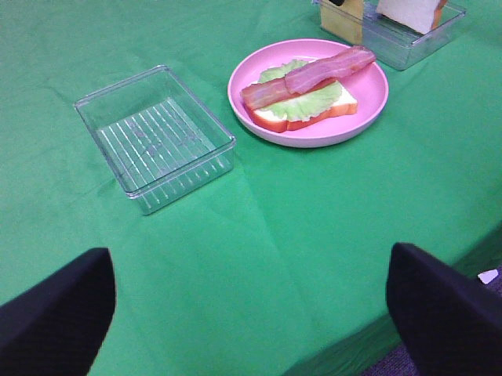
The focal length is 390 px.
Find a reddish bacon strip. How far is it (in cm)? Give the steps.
Pixel: (321, 72)
Edge pixels: (244, 101), (373, 54)
Size in the image = sqrt((373 - 244)**2 + (101 - 54)**2) = 137 px
Physical size ~ 19.1 cm
Depth = focal length * physical size / size in the image = 390 * 19.1 / 137 = 54.4 cm
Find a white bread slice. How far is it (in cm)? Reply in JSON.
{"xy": [420, 15], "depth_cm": 60.8}
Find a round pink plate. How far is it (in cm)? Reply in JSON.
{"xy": [369, 85], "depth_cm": 53.3}
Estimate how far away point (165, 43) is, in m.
0.669
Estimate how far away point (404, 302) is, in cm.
11.1
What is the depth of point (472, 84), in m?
0.542
